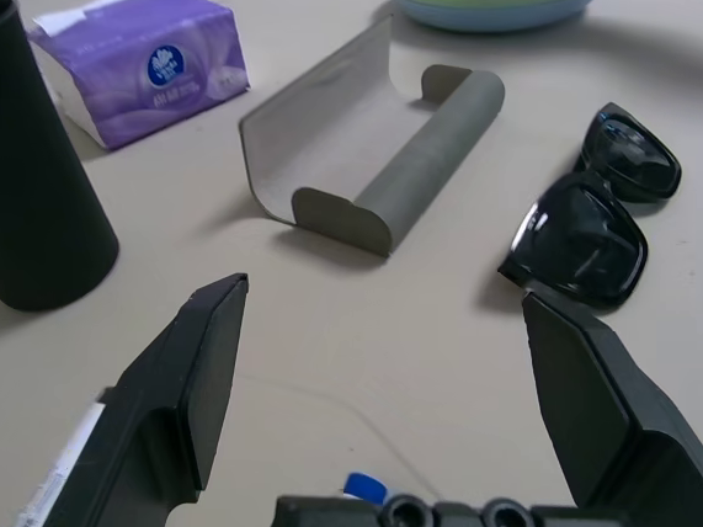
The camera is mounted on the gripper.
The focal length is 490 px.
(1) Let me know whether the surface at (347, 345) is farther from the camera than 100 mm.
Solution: yep
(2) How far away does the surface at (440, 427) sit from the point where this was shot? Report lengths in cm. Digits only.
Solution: 17.2
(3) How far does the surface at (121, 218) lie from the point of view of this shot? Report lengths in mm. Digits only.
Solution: 277
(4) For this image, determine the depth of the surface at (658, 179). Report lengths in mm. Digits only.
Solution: 248
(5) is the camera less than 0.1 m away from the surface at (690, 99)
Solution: nope
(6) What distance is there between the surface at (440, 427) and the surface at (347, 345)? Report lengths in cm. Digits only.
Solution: 5.1
